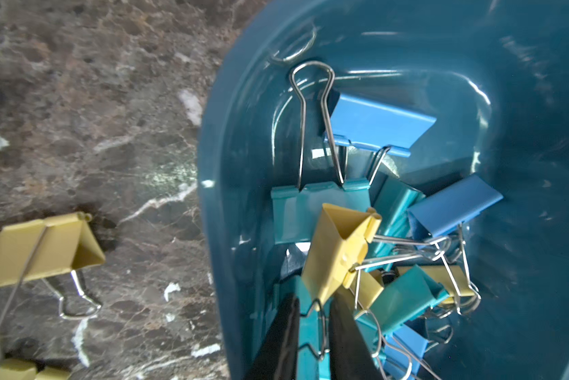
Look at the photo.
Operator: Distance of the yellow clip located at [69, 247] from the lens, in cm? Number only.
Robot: 10.2
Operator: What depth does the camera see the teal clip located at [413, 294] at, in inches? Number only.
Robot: 5.0
